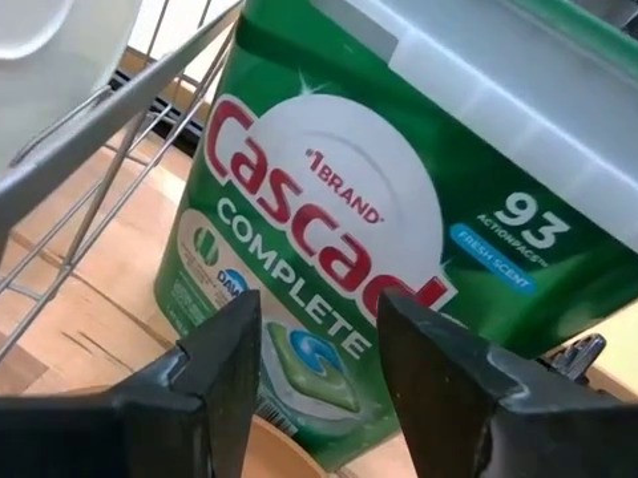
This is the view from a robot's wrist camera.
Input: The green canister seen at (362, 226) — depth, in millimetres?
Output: 132 millimetres from the camera.
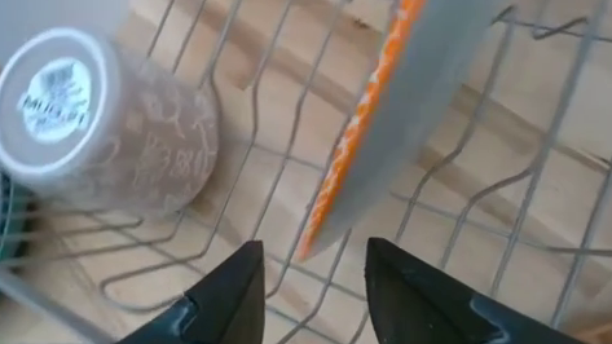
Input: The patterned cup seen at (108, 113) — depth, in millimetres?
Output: 197 millimetres from the camera.
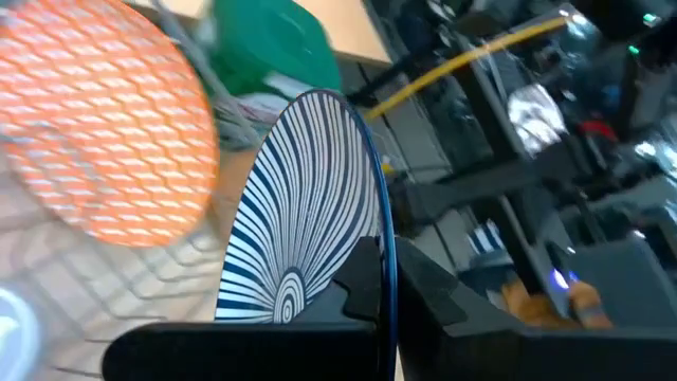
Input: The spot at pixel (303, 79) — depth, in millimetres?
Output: 403 millimetres from the camera.
